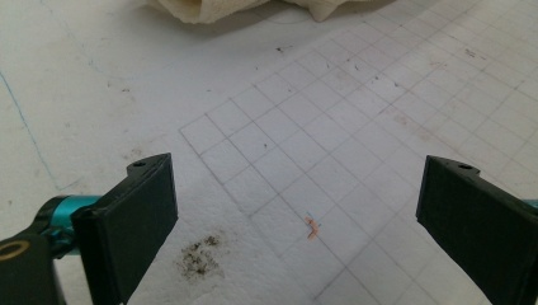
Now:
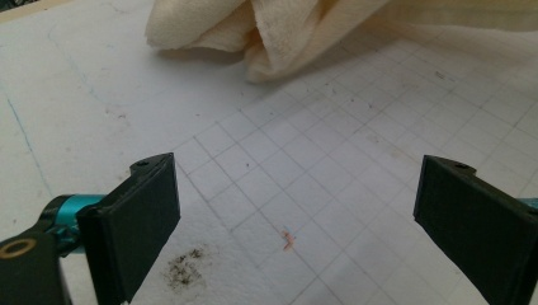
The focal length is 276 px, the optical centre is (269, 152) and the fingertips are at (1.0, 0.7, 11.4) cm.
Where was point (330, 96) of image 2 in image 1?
[353, 73]
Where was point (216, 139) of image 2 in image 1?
[230, 116]
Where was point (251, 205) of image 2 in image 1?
[271, 189]
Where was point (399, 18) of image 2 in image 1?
out of view
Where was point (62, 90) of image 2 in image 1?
[59, 61]
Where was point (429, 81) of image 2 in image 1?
[459, 60]
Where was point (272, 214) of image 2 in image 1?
[293, 199]
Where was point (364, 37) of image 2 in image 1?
[387, 10]
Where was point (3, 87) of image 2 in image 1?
out of view
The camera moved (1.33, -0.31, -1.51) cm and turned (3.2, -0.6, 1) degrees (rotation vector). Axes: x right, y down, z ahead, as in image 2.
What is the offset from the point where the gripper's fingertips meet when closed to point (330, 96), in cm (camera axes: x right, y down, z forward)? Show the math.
In image 1: (353, 73)
Lens distortion: small
Corrected for the turn = (353, 73) rotated by (-3.2, 0.6, -1) degrees = (354, 88)
Parallax in x = 354 - 330 = 24 px
Pixels from centre = 354 - 269 = 85 px
Depth = (focal length * move right - pixels from centre * move ahead) / parallax = (276 * 1.33 - 85 * (-1.51)) / 24 = (367.08 - (-128.35)) / 24 = 495.43 / 24 = 20.6 cm
Right of the camera = (x - centre x) * depth / focal length = (330 - 269) * 20.6 / 276 = 4.6 cm
Down from the camera = (y - centre y) * depth / focal length = (96 - 152) * 20.6 / 276 = -4.2 cm
Offset = (right, down, depth) - fingertips = (4.6, -4.2, 20.6) - (1.0, 0.7, 11.4) = (3.6, -4.9, 9.2) cm
Between the fingers? no
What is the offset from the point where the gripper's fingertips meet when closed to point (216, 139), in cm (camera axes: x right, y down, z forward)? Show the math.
In image 1: (230, 116)
Lens distortion: small
Corrected for the turn = (230, 116) rotated by (-3.2, 0.6, -1) degrees = (233, 132)
Parallax in x = 233 - 216 = 17 px
Pixels from centre = 233 - 269 = -36 px
Depth = (focal length * move right - pixels from centre * move ahead) / parallax = (276 * 1.33 - (-36) * (-1.51)) / 17 = (367.08 - 54.36) / 17 = 312.72 / 17 = 18.4 cm
Right of the camera = (x - centre x) * depth / focal length = (216 - 269) * 18.4 / 276 = -3.5 cm
Down from the camera = (y - centre y) * depth / focal length = (139 - 152) * 18.4 / 276 = -0.9 cm
Offset = (right, down, depth) - fingertips = (-3.5, -0.9, 18.4) - (1.0, 0.7, 11.4) = (-4.5, -1.6, 7.0) cm
Between the fingers? no
